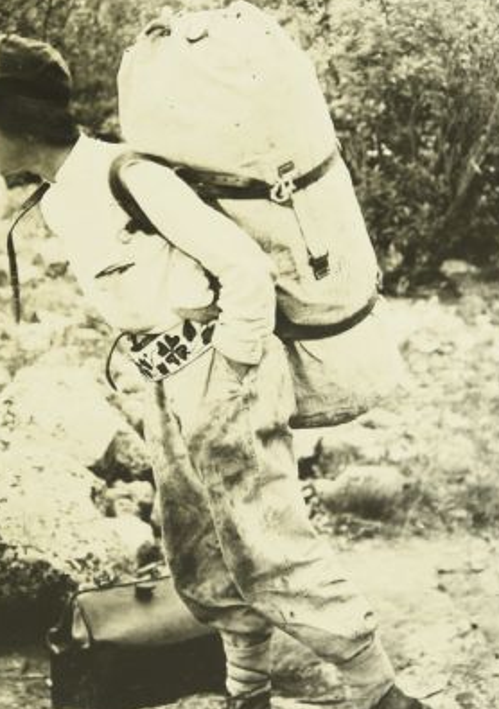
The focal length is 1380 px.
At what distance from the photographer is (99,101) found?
2.35 metres

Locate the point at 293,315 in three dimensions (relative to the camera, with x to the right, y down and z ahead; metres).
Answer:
(0.07, -0.06, 2.25)

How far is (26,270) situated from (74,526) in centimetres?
46

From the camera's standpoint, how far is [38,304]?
7.85ft

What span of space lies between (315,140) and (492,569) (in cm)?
92

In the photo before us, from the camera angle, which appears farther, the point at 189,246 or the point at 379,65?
the point at 379,65

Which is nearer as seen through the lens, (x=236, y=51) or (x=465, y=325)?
(x=236, y=51)

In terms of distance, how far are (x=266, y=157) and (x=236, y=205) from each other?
0.29 feet

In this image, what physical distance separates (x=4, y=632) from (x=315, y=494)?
23.9 inches

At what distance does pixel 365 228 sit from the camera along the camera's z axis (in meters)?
2.34

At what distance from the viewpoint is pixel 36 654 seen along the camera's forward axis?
244 centimetres

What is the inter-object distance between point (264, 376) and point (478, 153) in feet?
2.13

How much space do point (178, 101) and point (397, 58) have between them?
55 cm

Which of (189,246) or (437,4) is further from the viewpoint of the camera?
(437,4)

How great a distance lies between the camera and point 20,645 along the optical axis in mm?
2426

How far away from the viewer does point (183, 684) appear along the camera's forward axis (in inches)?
98.1

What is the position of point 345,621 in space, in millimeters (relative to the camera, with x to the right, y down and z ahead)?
(160, 447, 2311)

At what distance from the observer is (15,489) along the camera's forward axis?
240cm

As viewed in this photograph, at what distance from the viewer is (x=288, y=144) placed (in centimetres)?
216

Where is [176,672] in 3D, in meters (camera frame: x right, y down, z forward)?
(-0.13, 0.57, 2.48)

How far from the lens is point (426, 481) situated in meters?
2.58
